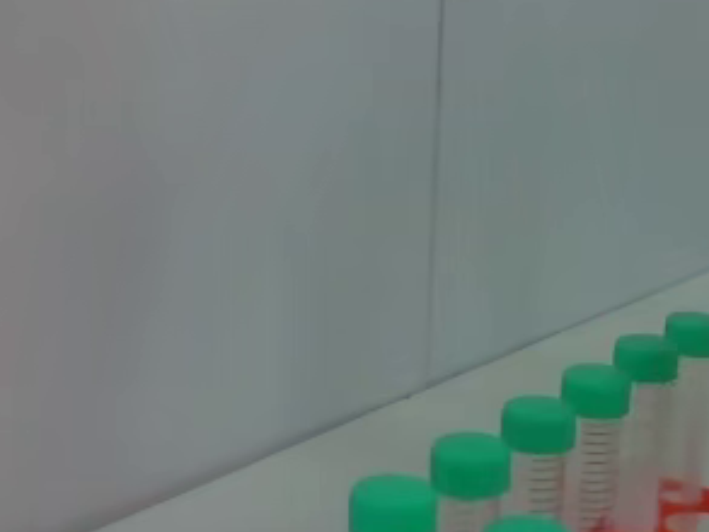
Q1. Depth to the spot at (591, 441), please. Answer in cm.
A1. 42.5 cm.

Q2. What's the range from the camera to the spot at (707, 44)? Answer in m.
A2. 0.901 m.

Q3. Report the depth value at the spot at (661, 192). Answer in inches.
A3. 35.3 in.

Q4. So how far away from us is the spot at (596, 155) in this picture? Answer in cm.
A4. 82.8 cm.

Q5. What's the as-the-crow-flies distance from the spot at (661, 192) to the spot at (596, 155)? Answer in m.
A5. 0.087 m.

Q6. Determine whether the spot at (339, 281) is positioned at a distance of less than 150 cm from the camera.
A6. Yes.

